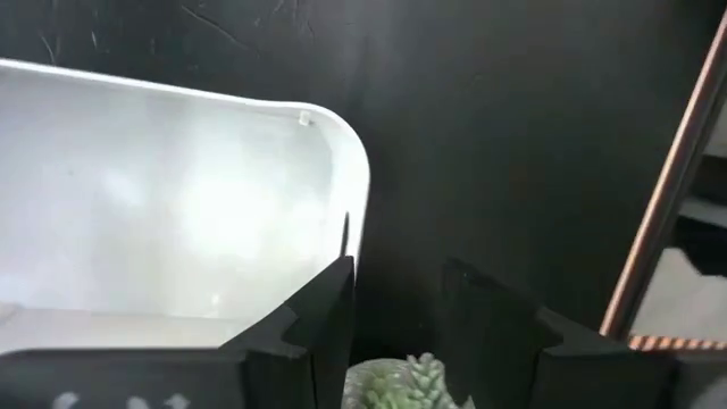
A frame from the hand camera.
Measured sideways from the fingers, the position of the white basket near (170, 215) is 5 inches to the left.
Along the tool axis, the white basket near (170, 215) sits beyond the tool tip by 4 inches.
